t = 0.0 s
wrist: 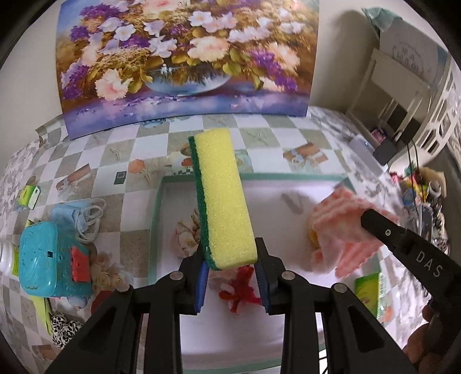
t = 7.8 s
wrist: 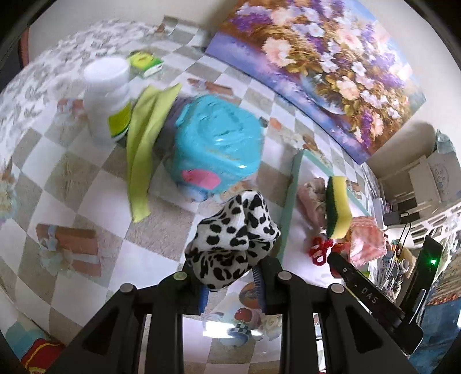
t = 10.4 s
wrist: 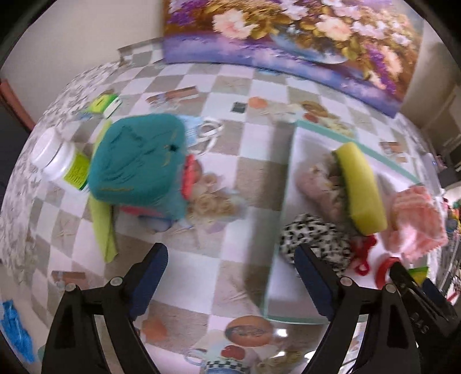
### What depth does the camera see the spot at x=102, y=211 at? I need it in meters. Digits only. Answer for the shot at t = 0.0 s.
0.204

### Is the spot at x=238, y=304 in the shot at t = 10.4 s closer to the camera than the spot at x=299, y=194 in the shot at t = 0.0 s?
yes

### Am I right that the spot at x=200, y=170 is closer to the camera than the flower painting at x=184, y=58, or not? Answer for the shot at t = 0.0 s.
yes

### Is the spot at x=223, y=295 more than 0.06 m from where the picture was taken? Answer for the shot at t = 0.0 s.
yes

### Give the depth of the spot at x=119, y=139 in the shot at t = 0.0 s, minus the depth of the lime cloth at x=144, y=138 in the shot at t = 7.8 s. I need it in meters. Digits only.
0.122

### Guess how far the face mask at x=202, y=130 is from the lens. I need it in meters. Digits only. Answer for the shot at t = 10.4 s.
0.225

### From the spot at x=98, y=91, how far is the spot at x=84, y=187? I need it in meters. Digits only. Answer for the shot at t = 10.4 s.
0.291

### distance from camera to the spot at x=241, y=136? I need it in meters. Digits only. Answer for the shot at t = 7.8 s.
0.156

